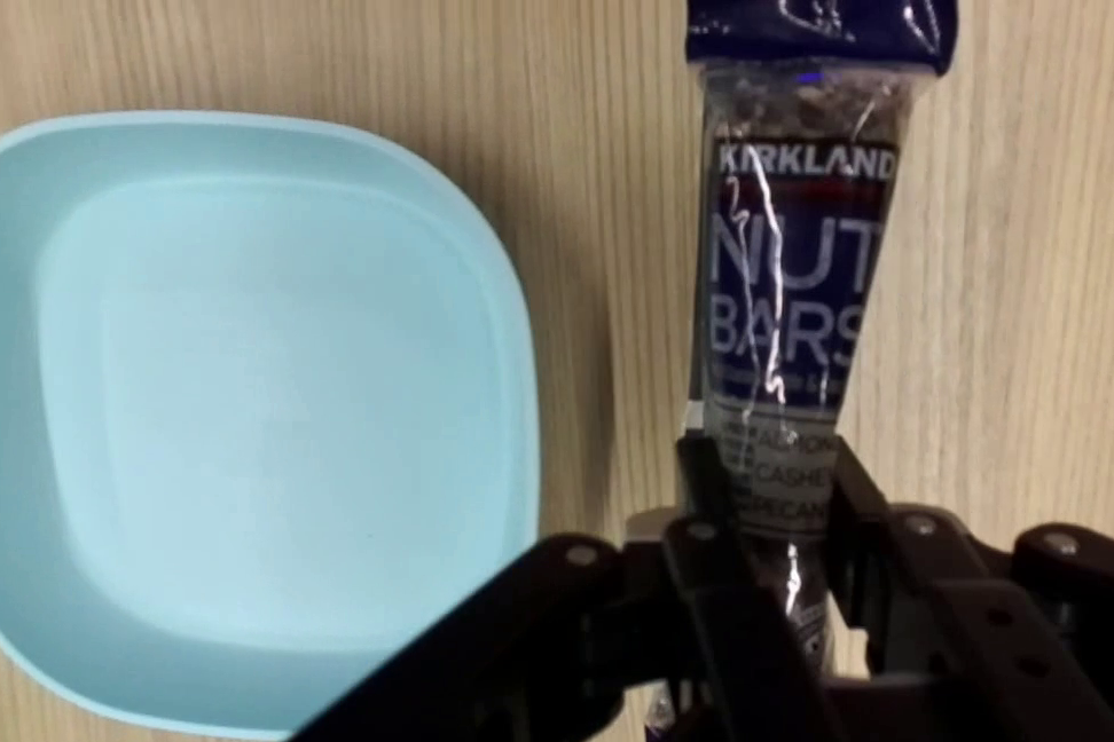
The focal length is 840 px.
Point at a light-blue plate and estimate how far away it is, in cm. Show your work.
Position in the image: (271, 401)
Edge pixels: (214, 114), (235, 737)
Span in the image = sqrt((235 - 214)^2 + (737 - 114)^2) = 623 px
True span: about 19.0 cm
Depth = focal length * true span / span in the image = 840 * 19.0 / 623 = 25.6 cm
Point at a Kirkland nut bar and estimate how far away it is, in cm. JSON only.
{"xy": [798, 259], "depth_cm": 13.5}
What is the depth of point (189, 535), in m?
0.283
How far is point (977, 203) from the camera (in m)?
0.238
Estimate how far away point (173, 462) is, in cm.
27.8
